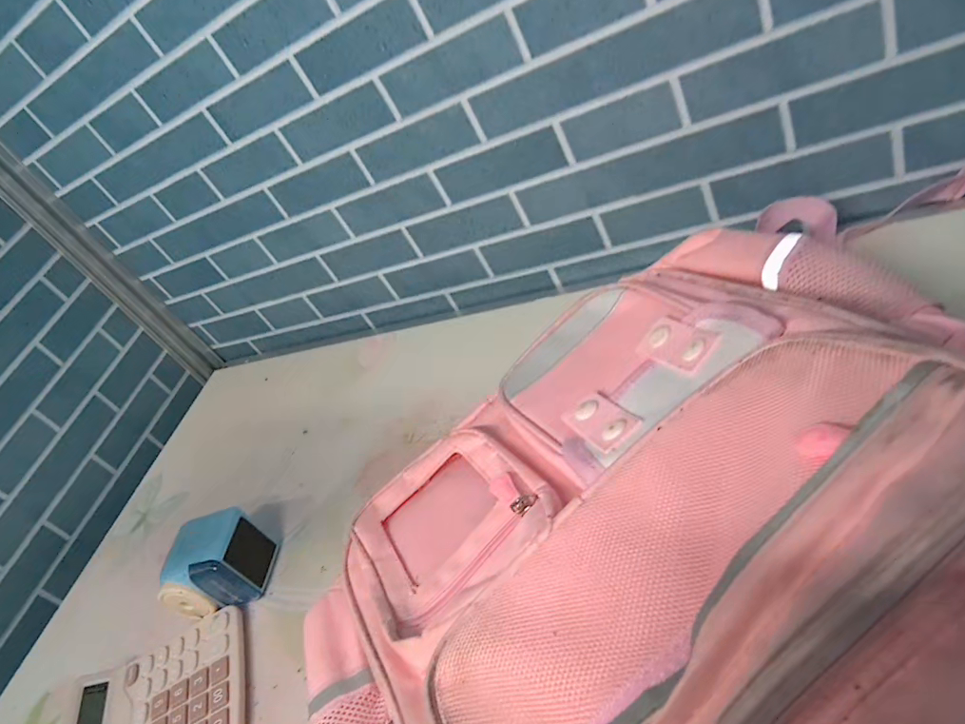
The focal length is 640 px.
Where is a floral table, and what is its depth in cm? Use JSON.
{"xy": [304, 431], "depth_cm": 66.9}
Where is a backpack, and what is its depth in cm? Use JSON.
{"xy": [784, 631], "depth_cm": 19.2}
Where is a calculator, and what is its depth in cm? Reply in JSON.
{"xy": [152, 721], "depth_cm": 48.6}
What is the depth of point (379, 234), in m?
0.644
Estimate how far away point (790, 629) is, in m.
0.192
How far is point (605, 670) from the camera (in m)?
0.253
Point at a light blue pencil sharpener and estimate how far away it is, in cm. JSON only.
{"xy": [219, 564], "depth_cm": 51.7}
